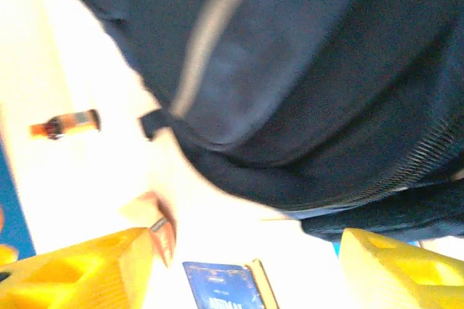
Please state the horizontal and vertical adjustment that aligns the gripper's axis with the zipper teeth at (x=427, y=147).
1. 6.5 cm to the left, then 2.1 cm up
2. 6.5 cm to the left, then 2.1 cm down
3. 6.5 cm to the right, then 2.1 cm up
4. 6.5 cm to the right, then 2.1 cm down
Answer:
3
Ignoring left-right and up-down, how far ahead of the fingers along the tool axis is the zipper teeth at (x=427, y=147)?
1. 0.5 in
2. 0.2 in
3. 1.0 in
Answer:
3
